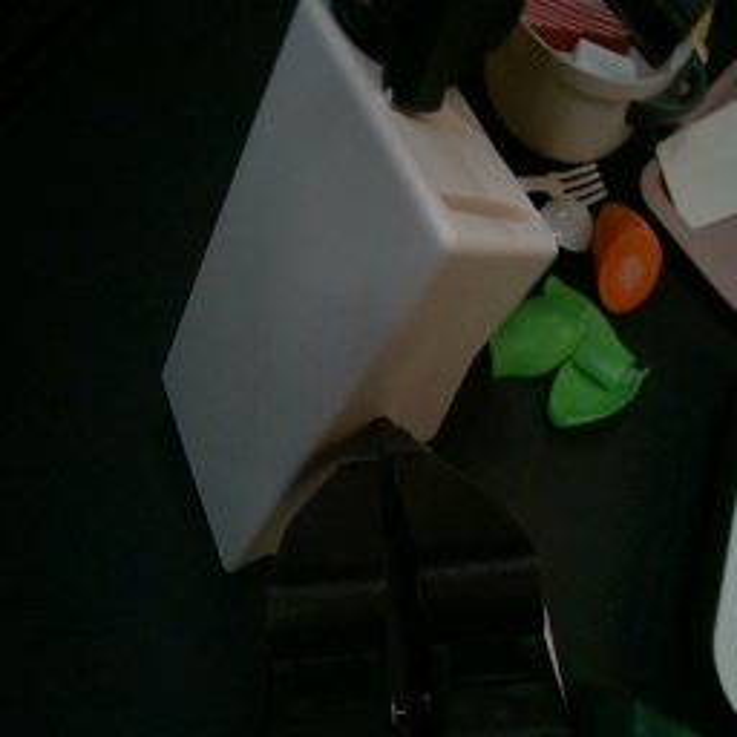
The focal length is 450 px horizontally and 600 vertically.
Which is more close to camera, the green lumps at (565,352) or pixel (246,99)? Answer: the green lumps at (565,352)
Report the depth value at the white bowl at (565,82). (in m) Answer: 0.222m
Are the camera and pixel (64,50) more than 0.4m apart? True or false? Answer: false
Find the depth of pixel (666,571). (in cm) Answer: 19.7cm
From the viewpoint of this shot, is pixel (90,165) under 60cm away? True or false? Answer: true
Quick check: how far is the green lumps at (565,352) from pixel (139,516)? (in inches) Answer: 7.8in
